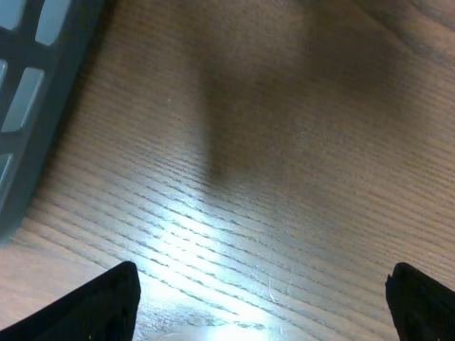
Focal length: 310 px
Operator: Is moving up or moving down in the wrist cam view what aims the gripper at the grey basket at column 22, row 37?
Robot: Move the hand up.
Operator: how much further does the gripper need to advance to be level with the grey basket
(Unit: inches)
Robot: Around 2.0 inches forward.
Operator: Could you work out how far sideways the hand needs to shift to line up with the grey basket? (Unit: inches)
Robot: It's 3.4 inches to the left.
